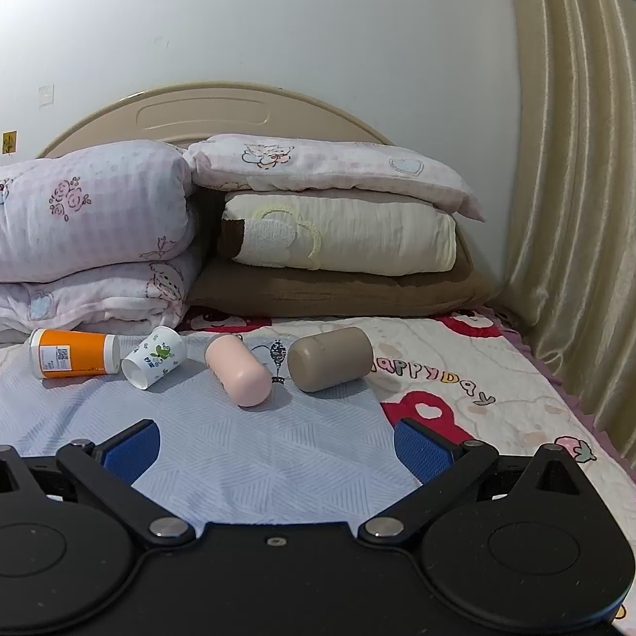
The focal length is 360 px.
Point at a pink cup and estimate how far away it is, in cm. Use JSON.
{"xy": [245, 378], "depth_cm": 45.7}
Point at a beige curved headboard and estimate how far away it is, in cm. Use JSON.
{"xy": [182, 113], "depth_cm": 90.8}
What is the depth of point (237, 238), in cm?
66.3
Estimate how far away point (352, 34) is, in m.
0.83
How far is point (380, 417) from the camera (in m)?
0.46
